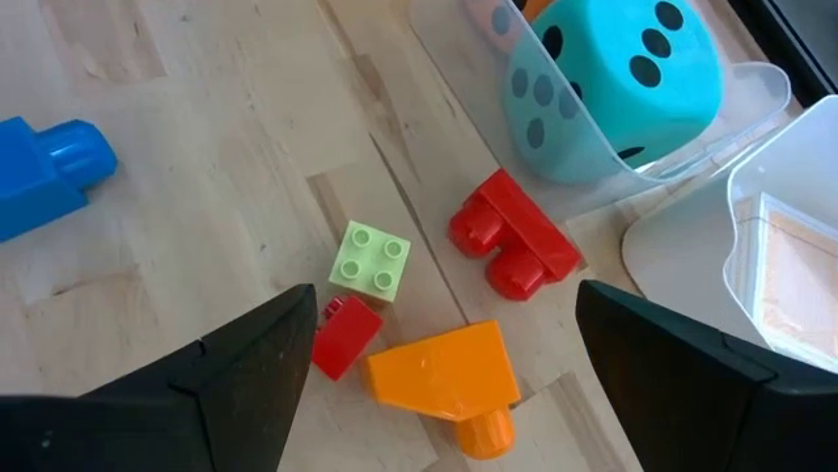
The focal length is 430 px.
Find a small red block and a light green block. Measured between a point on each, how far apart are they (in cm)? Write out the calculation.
Small red block: at (343, 334), depth ≈ 17.7 cm
Light green block: at (367, 257), depth ≈ 20.2 cm
Gap across the image ≈ 3.1 cm
Depth gap = 20.2 - 17.7 = 2.5 cm
Straight-line distance = √(gap across the image² + depth gap²) = √(3.1² + 2.5²) = 4.0 cm
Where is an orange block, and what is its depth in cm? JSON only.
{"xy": [439, 370], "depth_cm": 18.4}
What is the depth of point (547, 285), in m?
0.244
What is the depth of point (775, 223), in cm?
24.5
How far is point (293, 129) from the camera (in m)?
0.233
